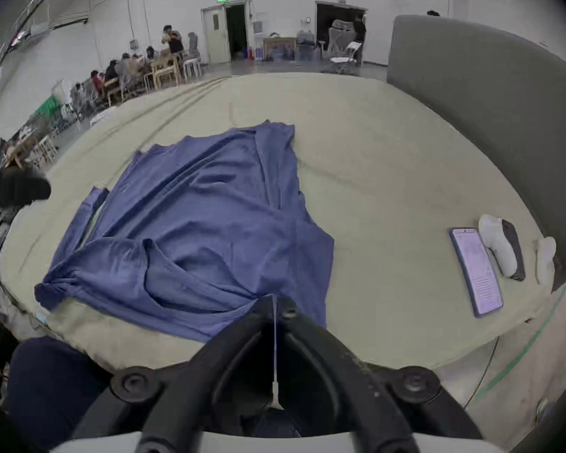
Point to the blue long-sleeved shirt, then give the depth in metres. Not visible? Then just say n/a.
(195,227), 0.298 m

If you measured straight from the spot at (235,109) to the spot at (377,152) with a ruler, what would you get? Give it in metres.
0.491

